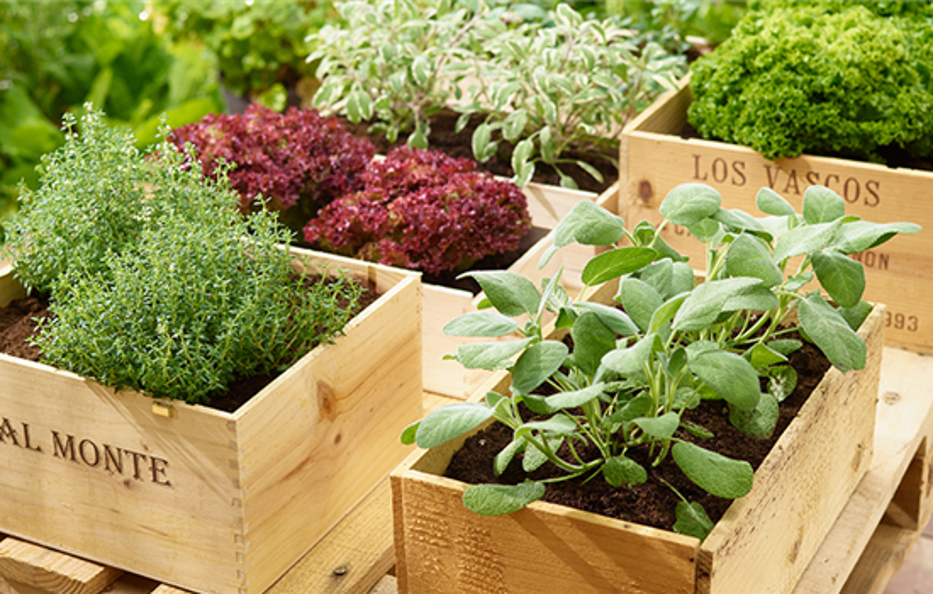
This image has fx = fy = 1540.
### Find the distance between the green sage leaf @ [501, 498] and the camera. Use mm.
The camera is 1229 mm from the green sage leaf @ [501, 498].

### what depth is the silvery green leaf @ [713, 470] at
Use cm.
120.4 cm from the camera.

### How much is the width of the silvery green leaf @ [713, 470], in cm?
The silvery green leaf @ [713, 470]: about 3.0 cm.

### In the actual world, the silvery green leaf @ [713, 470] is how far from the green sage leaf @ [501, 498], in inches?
About 6.6 in.

